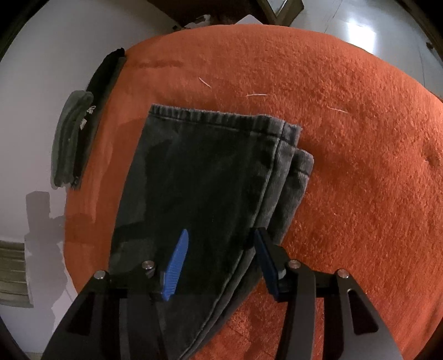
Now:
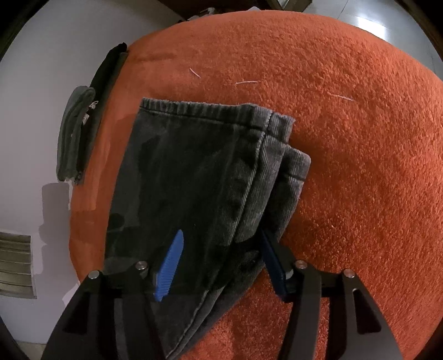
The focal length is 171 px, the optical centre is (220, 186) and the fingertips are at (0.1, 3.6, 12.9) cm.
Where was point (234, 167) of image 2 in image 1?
[253, 166]
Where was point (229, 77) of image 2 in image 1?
[240, 89]
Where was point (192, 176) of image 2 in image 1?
[206, 175]
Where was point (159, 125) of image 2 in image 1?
[170, 129]
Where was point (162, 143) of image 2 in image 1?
[174, 146]
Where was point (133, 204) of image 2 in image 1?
[140, 206]
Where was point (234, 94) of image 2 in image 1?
[245, 105]
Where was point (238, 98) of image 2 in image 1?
[249, 108]
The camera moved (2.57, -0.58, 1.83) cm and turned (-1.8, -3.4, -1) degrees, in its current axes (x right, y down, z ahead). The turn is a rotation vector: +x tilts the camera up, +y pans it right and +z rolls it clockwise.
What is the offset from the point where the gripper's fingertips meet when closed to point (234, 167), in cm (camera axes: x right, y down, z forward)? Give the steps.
In image 1: (253, 166)
Lens distortion: small
Corrected for the turn = (253, 166) rotated by (1.8, 3.4, 1) degrees = (264, 161)
Shift in x = 264 − 234 = 30 px
Pixels from centre = 264 − 220 = 44 px
Depth = (focal length × move right − pixels from centre × move ahead) ÷ shift = (171 × 2.57 − 44 × 1.83) ÷ 30 = (439.47 − 80.52) ÷ 30 = 358.95 ÷ 30 = 12.0 cm
Right of the camera = (x − centre x) × depth ÷ focal length = (234 − 220) × 12.0 ÷ 171 = 1.0 cm
Down from the camera = (y − centre y) × depth ÷ focal length = (167 − 186) × 12.0 ÷ 171 = -1.3 cm
From the fingertips = (right, down, depth) − fingertips = (1.0, -1.3, 12.0) − (0.1, 3.6, 12.9) = (0.9, -4.9, -0.9) cm
If I closed now, would that point be between the fingertips? no
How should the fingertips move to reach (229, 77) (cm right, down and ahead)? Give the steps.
In image 1: (240, 89)
Lens distortion: too large to triangulate
Depth ≈ 14.4 cm
Right of the camera ≈ 0.9 cm
Down from the camera ≈ -10.8 cm
From the fingertips = (right, down, depth) − fingertips = (0.9, -10.8, 14.4) − (0.1, 3.6, 12.9) = (0.8, -14.4, 1.5) cm
If I closed now, would that point be between the fingertips? no
